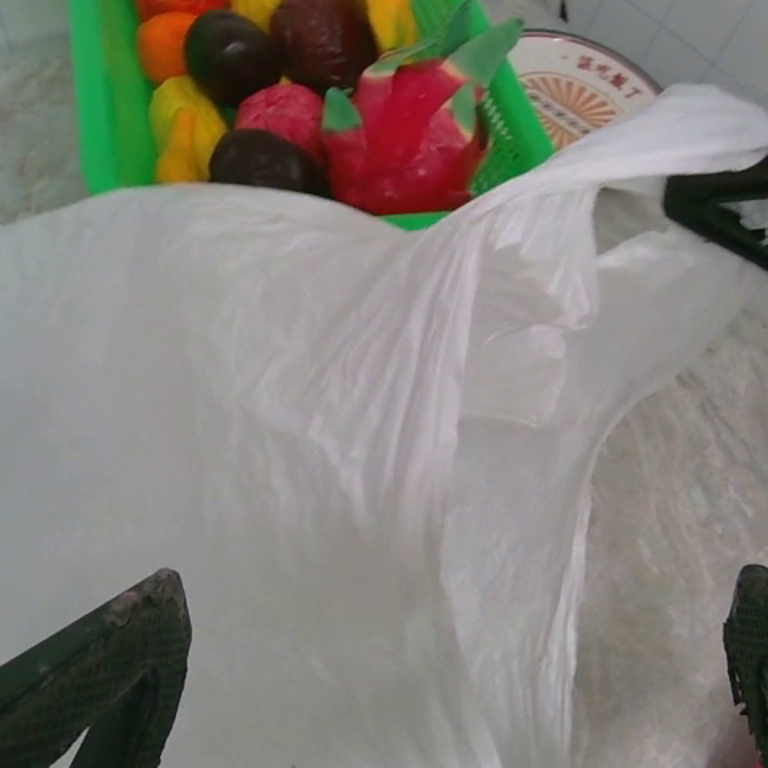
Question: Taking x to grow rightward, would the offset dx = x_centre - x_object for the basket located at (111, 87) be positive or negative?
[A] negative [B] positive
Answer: [B]

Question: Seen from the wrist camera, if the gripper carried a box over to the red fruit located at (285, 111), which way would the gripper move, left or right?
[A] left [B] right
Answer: [A]

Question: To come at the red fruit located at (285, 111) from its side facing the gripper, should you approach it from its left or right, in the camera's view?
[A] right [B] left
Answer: [A]

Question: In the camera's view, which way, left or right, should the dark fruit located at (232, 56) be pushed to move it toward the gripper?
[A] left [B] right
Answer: [B]

